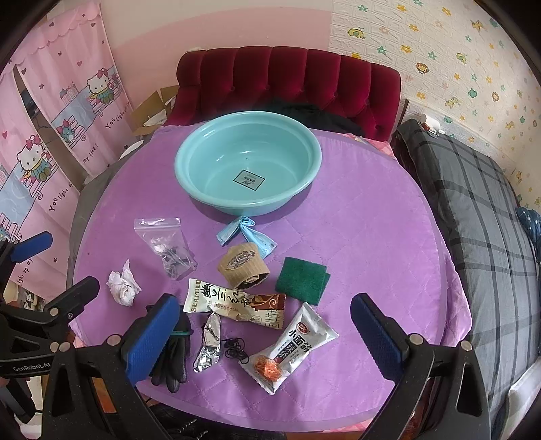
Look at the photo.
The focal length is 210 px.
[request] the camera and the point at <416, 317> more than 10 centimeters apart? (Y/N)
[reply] Y
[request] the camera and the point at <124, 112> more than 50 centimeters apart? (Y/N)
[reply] Y
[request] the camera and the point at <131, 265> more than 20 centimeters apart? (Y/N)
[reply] Y
